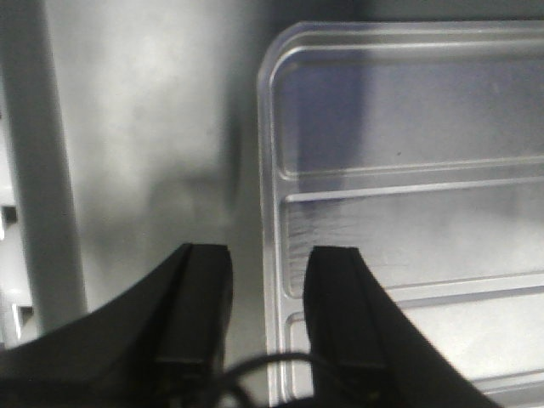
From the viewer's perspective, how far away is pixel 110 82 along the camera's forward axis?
0.471 ft

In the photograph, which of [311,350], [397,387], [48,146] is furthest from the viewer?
[48,146]

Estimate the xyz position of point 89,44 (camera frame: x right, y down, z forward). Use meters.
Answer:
(-0.057, -0.046, 0.139)

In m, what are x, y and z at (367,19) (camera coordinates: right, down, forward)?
(0.036, -0.056, 0.142)

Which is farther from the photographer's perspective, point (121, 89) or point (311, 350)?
point (121, 89)

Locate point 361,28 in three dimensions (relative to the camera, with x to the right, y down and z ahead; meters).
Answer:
(0.033, -0.053, 0.142)

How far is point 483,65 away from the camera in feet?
0.497

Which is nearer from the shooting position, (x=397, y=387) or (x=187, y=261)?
(x=397, y=387)

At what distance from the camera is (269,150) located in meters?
0.151

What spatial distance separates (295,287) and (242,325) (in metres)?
0.026

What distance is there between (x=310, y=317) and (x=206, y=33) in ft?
0.316

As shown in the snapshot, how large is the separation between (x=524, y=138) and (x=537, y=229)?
0.124 ft

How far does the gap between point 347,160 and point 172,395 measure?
10.4 centimetres

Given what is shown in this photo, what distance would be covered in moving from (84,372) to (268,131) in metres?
0.105

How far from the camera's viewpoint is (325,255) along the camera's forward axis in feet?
0.363

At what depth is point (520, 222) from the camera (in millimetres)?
167

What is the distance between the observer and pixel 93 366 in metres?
0.061

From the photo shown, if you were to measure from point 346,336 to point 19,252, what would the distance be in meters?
0.110

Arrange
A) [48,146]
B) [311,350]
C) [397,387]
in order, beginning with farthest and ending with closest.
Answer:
1. [48,146]
2. [311,350]
3. [397,387]

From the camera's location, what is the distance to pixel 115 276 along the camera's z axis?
0.157 m

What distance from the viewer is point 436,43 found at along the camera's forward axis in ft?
0.479

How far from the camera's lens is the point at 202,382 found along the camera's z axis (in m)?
0.076

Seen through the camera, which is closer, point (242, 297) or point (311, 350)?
point (311, 350)
